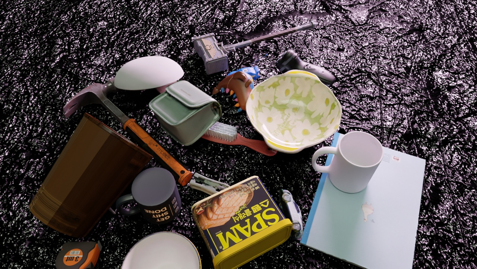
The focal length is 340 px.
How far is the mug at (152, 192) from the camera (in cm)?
58.4
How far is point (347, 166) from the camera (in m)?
0.572
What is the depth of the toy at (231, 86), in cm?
75.6
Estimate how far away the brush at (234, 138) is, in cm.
69.1
